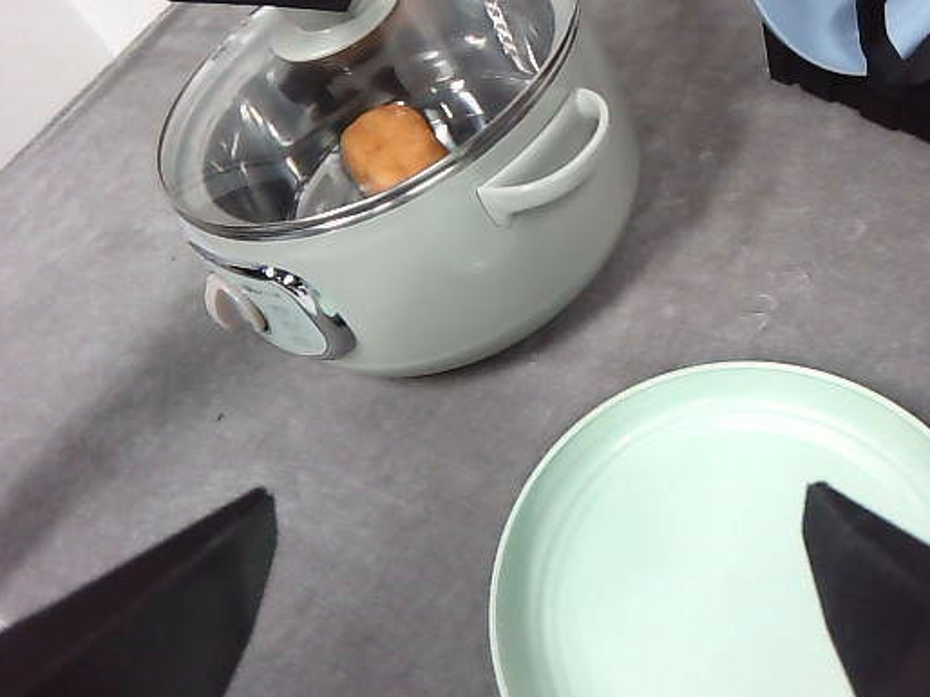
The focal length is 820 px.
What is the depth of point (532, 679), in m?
0.327
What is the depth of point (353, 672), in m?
0.374
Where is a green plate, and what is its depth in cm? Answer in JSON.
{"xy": [751, 563], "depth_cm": 33.6}
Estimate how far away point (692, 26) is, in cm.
58.0
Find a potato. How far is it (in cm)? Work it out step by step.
Pixel: (393, 143)
Edges: (350, 171), (426, 120)
Apparent span = sqrt((426 - 350)**2 + (171 - 120)**2) = 92 px
Real span ~ 5.1 cm
Depth = focal length * real span / apparent span = 820 * 5.1 / 92 = 45.5 cm
